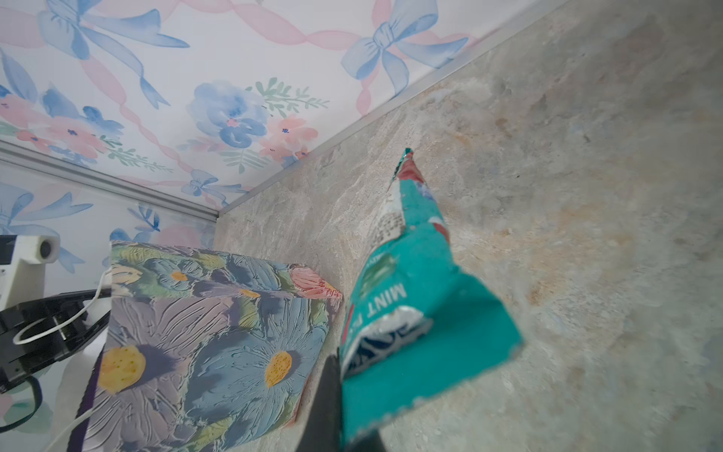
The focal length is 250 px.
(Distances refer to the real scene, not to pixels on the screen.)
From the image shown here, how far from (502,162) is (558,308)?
5.80 inches

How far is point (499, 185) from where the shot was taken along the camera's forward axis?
0.278 metres

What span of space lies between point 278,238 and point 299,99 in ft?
0.841

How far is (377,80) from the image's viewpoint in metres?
0.413

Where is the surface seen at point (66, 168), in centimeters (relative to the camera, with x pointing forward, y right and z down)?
(58.2, -63.2, -12.7)

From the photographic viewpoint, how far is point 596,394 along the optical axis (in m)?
0.197

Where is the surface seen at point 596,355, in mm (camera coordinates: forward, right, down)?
(201, 203, 96)

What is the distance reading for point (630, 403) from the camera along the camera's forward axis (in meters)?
0.185

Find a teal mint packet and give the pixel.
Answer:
[415,313]

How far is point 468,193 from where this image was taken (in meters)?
0.297

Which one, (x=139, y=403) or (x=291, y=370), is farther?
(x=291, y=370)

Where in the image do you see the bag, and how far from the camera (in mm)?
(203,352), 222 mm

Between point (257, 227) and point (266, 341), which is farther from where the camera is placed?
point (257, 227)

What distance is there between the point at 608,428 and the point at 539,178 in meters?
0.198

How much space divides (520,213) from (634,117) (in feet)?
0.365

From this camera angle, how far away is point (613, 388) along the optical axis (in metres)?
0.192

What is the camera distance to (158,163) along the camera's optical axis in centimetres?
59.7

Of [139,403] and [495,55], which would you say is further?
[495,55]

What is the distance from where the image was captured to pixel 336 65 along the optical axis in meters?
0.390
